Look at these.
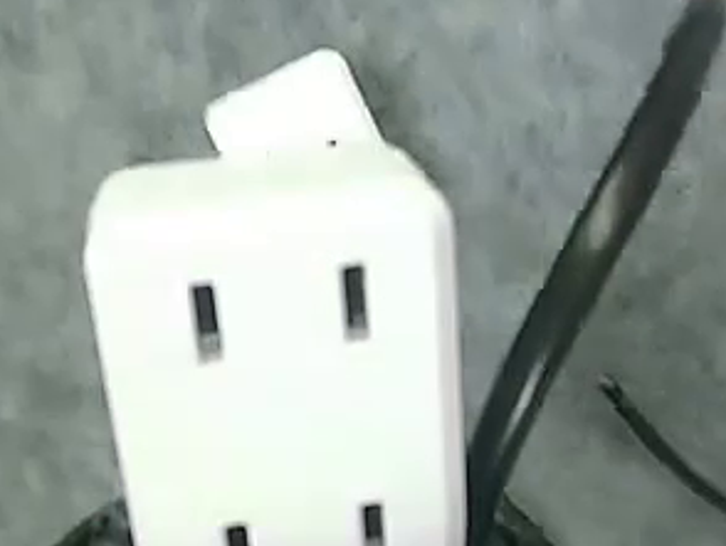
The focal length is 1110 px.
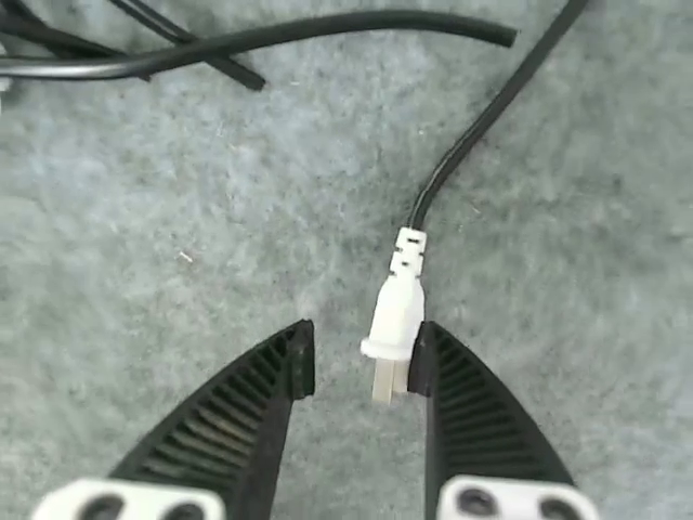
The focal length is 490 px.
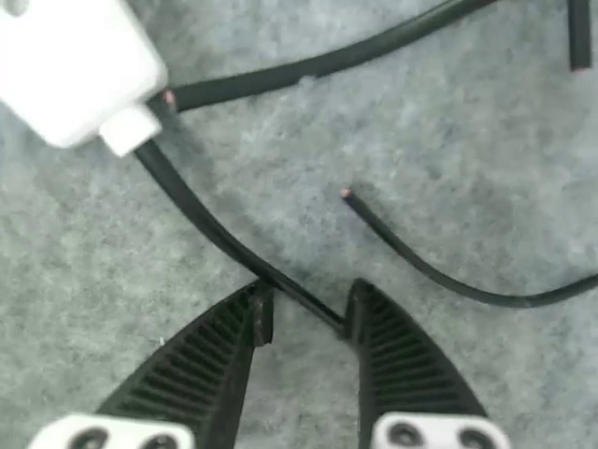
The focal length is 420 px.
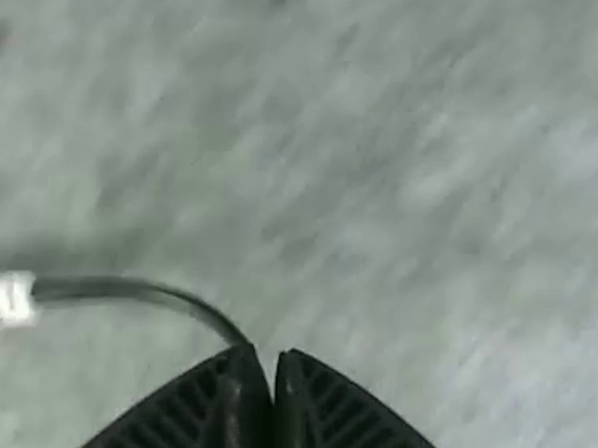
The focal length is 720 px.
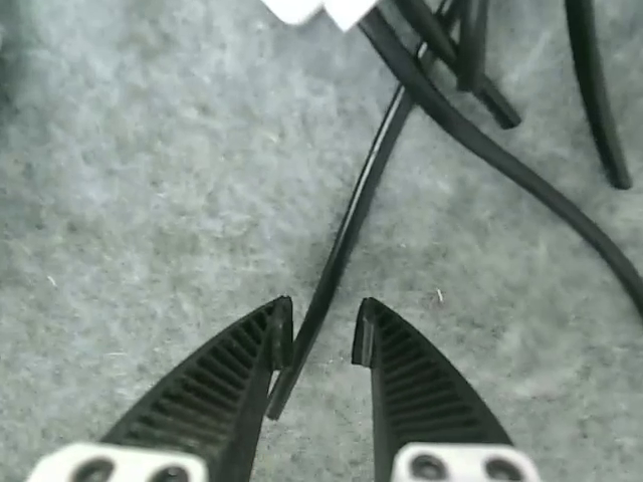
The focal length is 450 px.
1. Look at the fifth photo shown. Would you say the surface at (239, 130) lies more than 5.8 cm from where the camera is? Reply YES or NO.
YES.
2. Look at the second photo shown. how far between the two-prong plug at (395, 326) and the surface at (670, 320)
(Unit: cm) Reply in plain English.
roughly 9.6 cm
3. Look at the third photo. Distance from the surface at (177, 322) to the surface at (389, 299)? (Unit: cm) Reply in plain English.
Estimated: 5.9 cm.
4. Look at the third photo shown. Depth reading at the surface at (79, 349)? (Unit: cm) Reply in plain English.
Somewhere near 11.6 cm.
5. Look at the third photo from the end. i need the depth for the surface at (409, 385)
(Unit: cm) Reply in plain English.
8.7 cm or so.
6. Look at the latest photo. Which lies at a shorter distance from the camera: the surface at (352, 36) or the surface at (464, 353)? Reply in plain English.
The surface at (352, 36) is closest.
